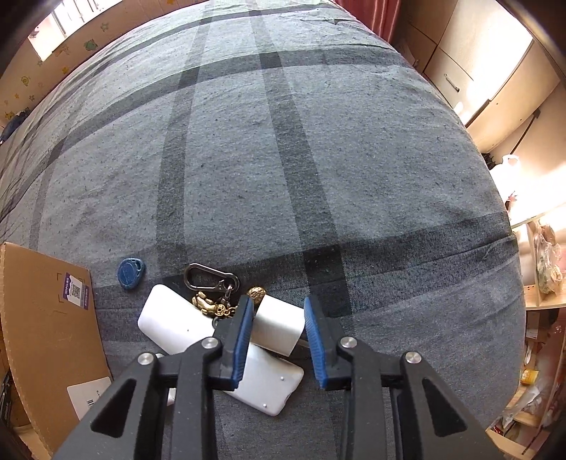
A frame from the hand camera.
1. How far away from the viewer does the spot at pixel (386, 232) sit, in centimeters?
15.9 cm
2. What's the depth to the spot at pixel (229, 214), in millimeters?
170 mm
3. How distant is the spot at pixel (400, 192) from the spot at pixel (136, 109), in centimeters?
34.7 cm
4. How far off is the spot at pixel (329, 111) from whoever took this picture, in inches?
7.6 in
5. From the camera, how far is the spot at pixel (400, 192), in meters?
0.166 m
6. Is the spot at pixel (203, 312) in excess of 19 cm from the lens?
No
